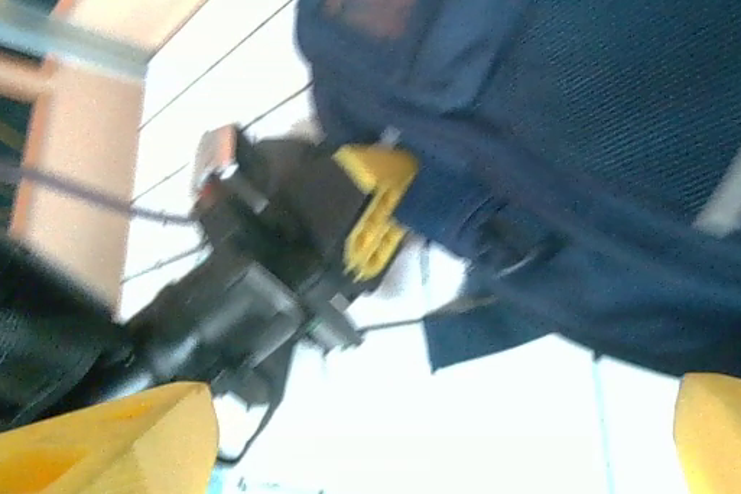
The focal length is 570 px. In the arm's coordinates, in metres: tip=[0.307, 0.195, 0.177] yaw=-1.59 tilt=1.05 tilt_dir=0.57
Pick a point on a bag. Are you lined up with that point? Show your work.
Bag: pixel (647, 64)
Where the gripper would land, going straight down: (694, 402)
Error right in the picture ≈ 0.005 m, after correcting for the viewing angle (in raw pixels, the point is left of the landing spot)
Error up in the picture ≈ 0.106 m
Picture right, in the arm's axes = (cos(yaw), sin(yaw)) = (cos(-1.59), sin(-1.59)) = (-0.019, -1.000)
Picture up, in the arm's axes = (-sin(yaw), cos(yaw)) = (1.000, -0.019)
Move = error right × picture right + error up × picture up = 0.005 × (-0.019, -1.000) + 0.106 × (1.000, -0.019) = (0.106, -0.007) m
Target = tip + move = (0.307, 0.195) + (0.106, -0.007) = (0.413, 0.188) m
Length of the move = √(0.106² + (-0.007)²) = 0.106 m
Lined up (within 0.02 m)? 0.106 ≥ 0.02, so no
